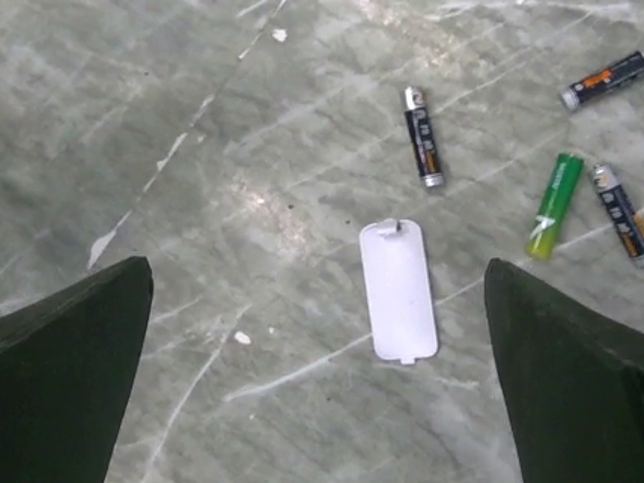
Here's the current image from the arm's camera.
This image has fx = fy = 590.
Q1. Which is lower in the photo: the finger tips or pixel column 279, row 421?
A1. pixel column 279, row 421

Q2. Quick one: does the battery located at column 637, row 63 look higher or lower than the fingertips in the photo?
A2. higher

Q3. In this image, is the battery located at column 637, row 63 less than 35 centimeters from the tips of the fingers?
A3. yes

